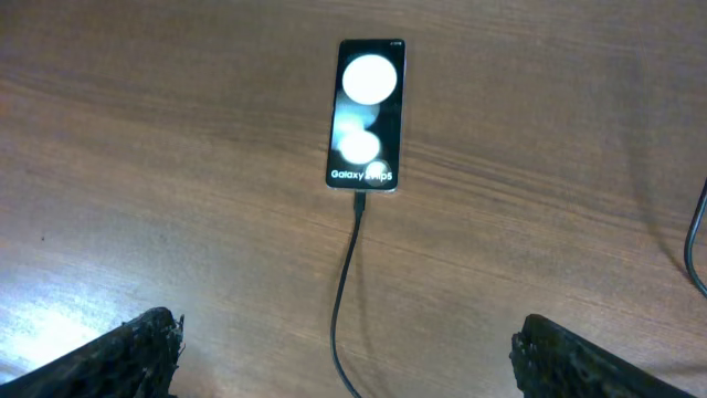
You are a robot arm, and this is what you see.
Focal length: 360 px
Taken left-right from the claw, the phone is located 15 mm right.
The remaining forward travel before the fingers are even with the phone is 295 mm.
